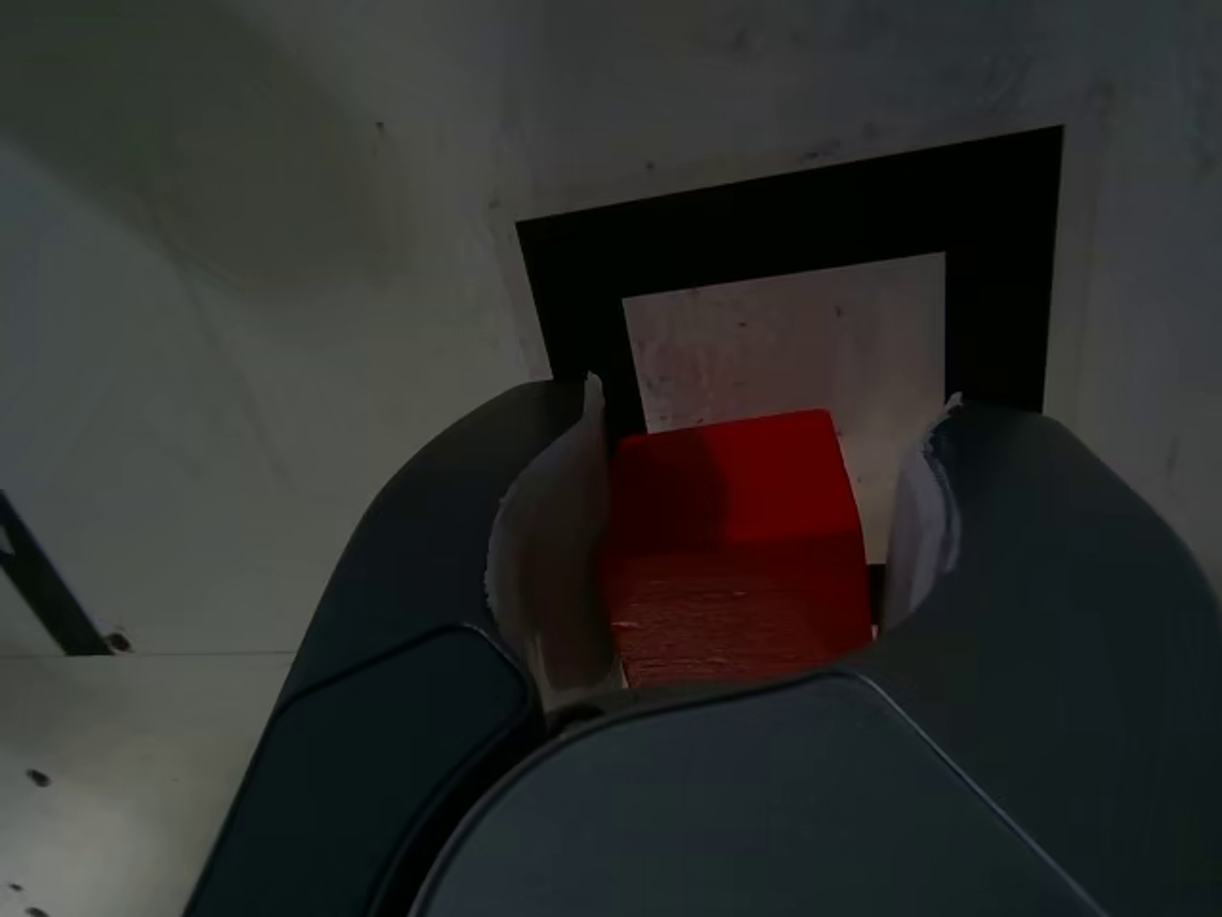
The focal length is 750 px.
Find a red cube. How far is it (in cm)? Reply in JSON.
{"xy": [736, 554], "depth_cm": 11.1}
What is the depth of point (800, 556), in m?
0.110
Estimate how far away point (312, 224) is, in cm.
15.5
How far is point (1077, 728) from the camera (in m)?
0.060
